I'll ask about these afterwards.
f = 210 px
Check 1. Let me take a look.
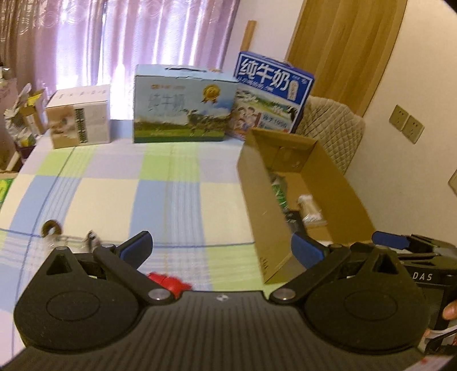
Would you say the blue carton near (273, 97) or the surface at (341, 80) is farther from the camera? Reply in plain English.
The surface at (341, 80), I'd say.

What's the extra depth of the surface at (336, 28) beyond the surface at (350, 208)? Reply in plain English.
That's about 10.6 cm.

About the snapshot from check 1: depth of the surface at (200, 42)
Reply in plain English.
It's roughly 117.9 cm from the lens.

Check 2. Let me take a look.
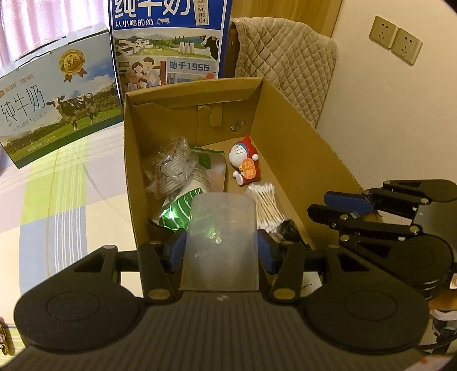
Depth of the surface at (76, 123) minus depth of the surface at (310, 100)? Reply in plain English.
I'd say -32.3 cm.

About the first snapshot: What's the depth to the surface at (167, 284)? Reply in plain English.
Roughly 28.6 cm from the viewpoint.

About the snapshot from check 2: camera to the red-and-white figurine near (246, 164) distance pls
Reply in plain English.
I'd estimate 31.8 cm.

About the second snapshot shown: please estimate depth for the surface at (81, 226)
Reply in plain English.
Estimated at 26.5 cm.

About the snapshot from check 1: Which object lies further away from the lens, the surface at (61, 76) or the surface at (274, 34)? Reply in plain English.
the surface at (61, 76)

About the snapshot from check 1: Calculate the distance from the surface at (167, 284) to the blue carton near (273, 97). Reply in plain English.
Best guess: 55.0 cm.

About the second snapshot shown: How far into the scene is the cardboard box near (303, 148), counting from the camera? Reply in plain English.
Estimated at 27.0 cm.

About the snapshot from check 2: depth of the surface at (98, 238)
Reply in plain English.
Its depth is about 26.0 cm.

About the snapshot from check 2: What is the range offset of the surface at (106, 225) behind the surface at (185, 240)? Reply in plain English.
By about 13.9 cm.

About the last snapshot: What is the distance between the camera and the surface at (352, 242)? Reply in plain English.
About 12.1 cm from the camera.

